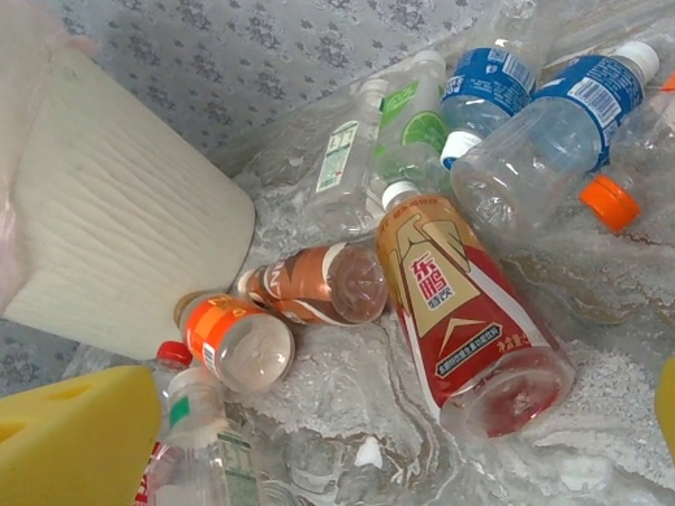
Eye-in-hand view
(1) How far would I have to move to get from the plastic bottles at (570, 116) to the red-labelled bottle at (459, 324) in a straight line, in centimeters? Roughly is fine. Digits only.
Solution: 13
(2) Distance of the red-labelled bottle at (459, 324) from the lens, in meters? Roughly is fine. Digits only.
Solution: 0.25
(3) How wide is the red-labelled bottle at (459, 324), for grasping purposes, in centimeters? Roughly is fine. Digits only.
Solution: 6
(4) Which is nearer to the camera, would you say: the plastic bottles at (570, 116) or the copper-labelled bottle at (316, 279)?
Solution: plastic bottles
